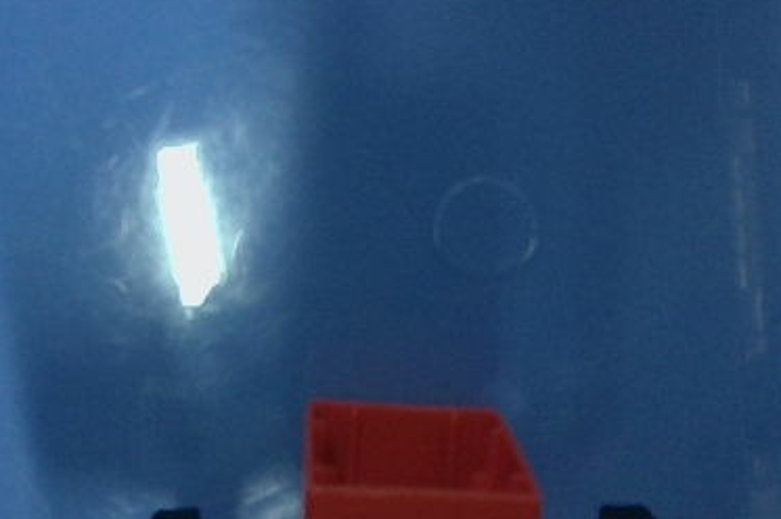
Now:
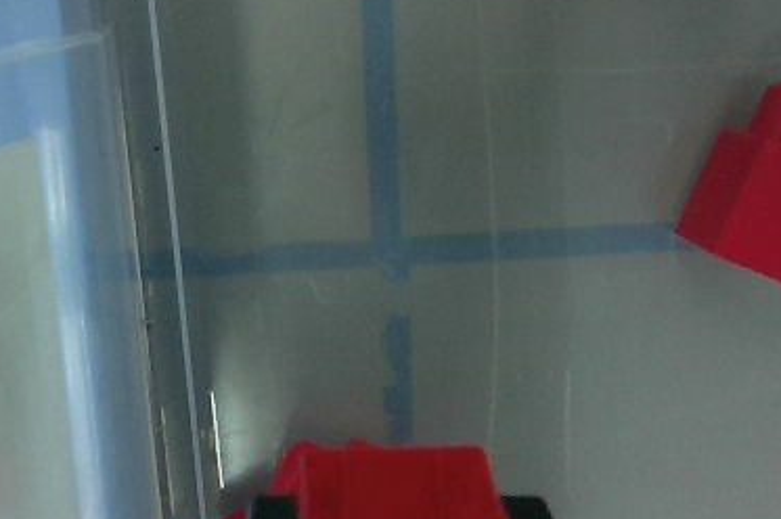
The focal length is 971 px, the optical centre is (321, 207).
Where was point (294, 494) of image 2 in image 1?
moved
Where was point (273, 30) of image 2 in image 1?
out of view
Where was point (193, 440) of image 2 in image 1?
out of view
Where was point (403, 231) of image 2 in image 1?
out of view
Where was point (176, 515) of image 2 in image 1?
out of view
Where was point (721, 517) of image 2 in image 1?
out of view
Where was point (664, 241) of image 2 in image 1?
out of view
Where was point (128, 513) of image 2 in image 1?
out of view
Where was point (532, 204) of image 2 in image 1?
out of view
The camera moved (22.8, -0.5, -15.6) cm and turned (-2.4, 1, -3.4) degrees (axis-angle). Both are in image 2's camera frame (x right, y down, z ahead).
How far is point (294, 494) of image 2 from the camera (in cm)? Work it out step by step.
Same point in image 1: it moved, so can't triangulate
Depth ≈ 15.6 cm
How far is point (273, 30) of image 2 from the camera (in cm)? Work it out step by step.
Same point in image 1: out of view, so can't triangulate
Depth ≈ 30.2 cm
